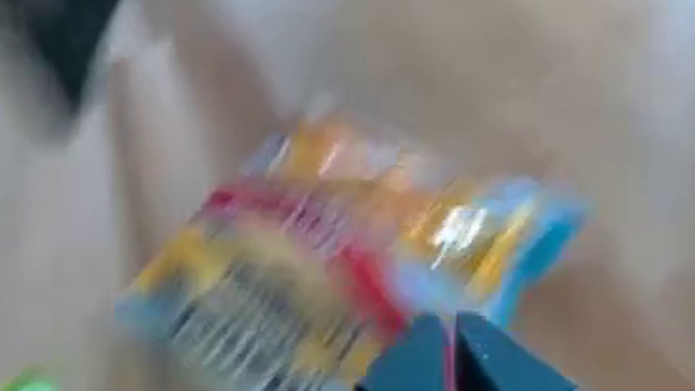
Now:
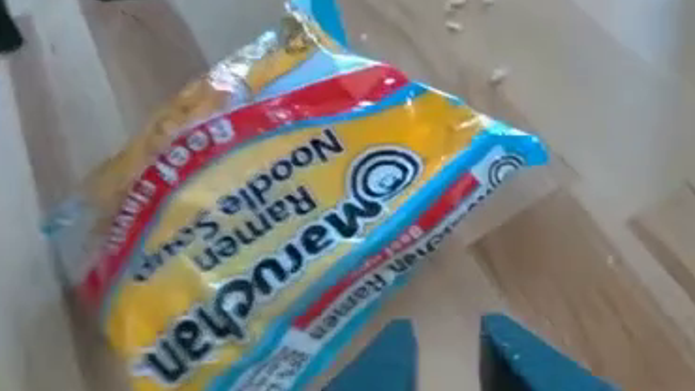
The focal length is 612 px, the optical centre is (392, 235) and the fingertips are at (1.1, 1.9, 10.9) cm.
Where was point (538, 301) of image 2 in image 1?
[568, 356]
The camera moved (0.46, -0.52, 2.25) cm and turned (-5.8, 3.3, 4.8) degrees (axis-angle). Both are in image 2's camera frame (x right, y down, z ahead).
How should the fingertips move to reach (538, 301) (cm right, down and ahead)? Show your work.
Same point in image 1: (568, 356)
Lens distortion: small
With the camera's turn undone = (568, 356) rotated by (5.8, -3.3, -4.8) degrees = (535, 278)
Parallax in y = 278 − 301 = -23 px
Pixels from centre = 278 − 235 = 43 px
Depth = (focal length × move down − pixels from centre × move ahead) ÷ parallax = (612 × (-0.52) − 43 × 2.25) ÷ (-23) = (-318.24 − 96.75) ÷ (-23) = -414.99 ÷ (-23) = 18.0 cm
Right of the camera = (x − centre x) × depth ÷ focal length = (538 − 392) × 18.0 ÷ 612 = 4.3 cm
Down from the camera = (y − centre y) × depth ÷ focal length = (301 − 235) × 18.0 ÷ 612 = 1.9 cm
Offset = (right, down, depth) − fingertips = (4.3, 1.9, 18.0) − (1.1, 1.9, 10.9) = (3.2, 0.0, 7.1) cm
Is that point where the fingertips would close? no
